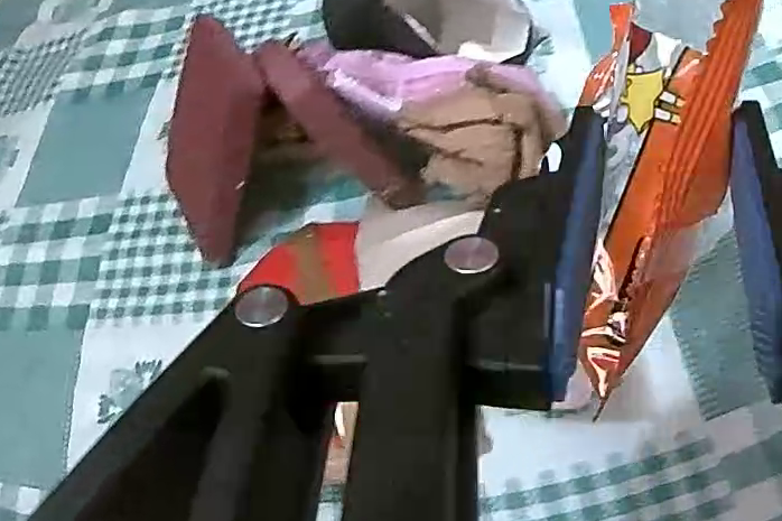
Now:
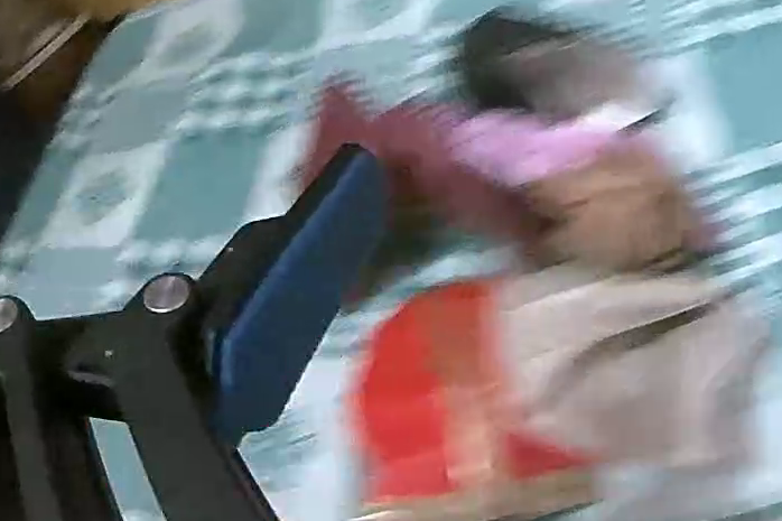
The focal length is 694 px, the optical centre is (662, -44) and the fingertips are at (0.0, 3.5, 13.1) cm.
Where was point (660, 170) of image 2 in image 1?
[523, 103]
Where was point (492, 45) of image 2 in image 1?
out of view
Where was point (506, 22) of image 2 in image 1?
out of view
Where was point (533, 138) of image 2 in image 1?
[397, 73]
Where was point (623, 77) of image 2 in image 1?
[498, 15]
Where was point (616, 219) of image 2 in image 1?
[471, 152]
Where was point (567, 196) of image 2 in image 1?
[423, 130]
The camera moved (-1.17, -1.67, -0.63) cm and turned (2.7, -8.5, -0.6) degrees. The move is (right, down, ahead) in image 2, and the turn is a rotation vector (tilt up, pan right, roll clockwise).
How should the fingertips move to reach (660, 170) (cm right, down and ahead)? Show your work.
Match in image 1: (523, 103)
Lens distortion: too large to triangulate
Estimated depth ~ 22.4 cm
Right of the camera ~ -0.1 cm
Down from the camera ~ 7.2 cm
Offset = (right, down, depth) - fingertips = (-0.1, 7.2, 22.4) - (0.0, 3.5, 13.1) = (-0.1, 3.7, 9.3) cm
Between the fingers? no
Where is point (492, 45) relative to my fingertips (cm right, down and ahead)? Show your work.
Match in image 1: out of view, so can't triangulate
Estimated depth ~ 29.4 cm
Right of the camera ~ -7.4 cm
Down from the camera ~ 3.9 cm
Offset = (right, down, depth) - fingertips = (-7.4, 3.9, 29.4) - (0.0, 3.5, 13.1) = (-7.4, 0.4, 16.3) cm
Between the fingers? no
